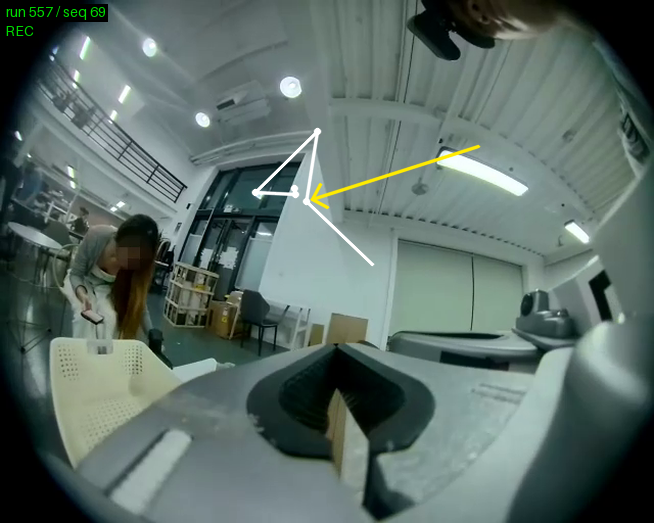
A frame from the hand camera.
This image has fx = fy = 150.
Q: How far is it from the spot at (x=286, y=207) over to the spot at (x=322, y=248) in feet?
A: 4 ft
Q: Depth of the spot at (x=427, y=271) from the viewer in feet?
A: 9 ft
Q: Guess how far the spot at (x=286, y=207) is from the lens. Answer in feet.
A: 10 ft
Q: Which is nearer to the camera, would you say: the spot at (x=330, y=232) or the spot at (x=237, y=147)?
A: The spot at (x=330, y=232)
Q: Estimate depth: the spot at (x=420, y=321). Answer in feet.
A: 8 ft
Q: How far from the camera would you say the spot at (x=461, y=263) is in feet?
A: 8 ft
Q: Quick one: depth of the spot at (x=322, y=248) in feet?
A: 9 ft
